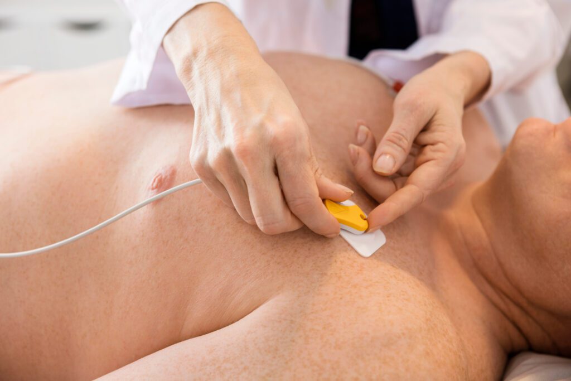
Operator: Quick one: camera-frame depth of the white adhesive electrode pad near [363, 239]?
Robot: approximately 58.0 cm
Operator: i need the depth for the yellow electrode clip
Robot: approximately 55.7 cm
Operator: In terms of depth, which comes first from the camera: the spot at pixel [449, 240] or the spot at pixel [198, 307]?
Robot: the spot at pixel [198, 307]
